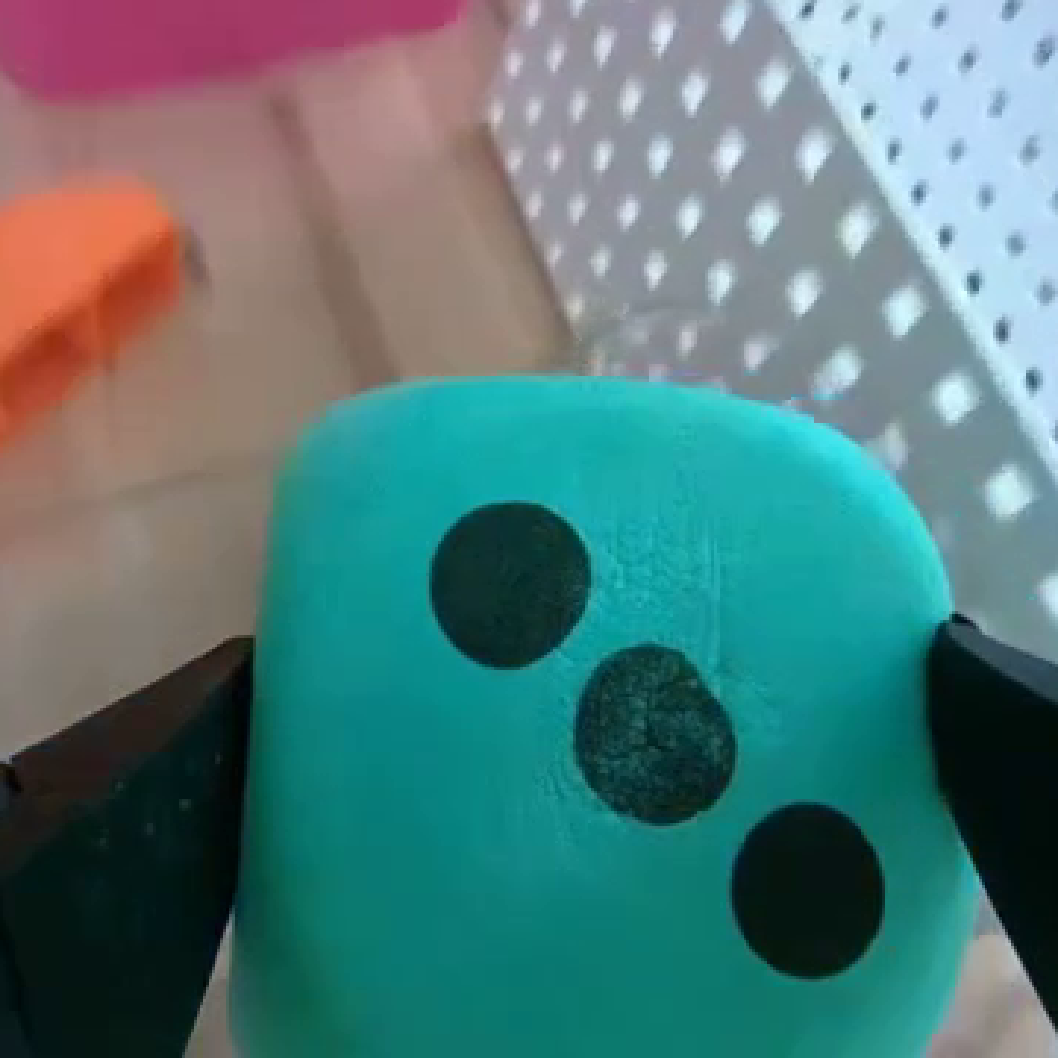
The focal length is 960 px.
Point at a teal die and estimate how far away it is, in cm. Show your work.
Location: (592, 747)
Edge pixels: (254, 718), (924, 718)
Size in pixels = 924 - 254 = 670 px
Physical size ≈ 6.7 cm
Distance from the camera = focal length · physical size / size in pixels = 960 · 6.7 / 670 = 9.6 cm
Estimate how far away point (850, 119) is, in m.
0.191
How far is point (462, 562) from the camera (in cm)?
9.4
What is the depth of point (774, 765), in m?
0.095
